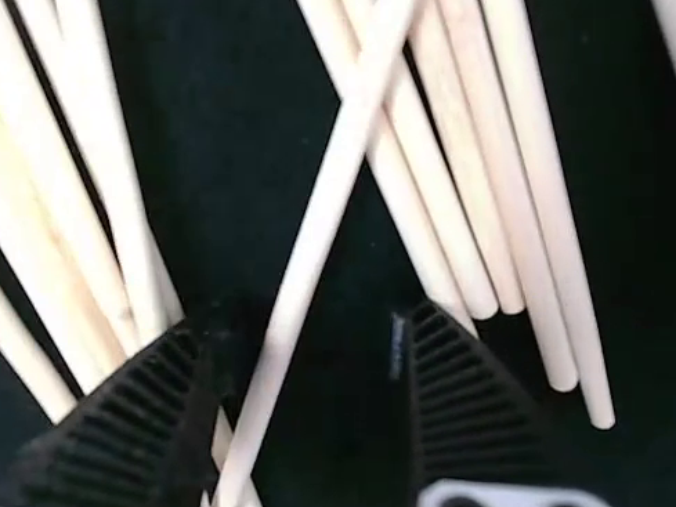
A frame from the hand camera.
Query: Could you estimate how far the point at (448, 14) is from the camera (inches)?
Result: About 3.9 in.
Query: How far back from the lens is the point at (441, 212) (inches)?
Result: Roughly 4.4 in from the viewpoint.
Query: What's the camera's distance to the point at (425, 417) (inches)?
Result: 3.8 in from the camera.
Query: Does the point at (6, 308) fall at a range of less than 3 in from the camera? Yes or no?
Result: No.
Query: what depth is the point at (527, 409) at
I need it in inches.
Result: Its depth is about 3.8 in.
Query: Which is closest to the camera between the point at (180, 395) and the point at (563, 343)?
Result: The point at (180, 395) sits closer.
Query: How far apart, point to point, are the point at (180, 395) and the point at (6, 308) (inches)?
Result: Somewhere around 1.6 in.
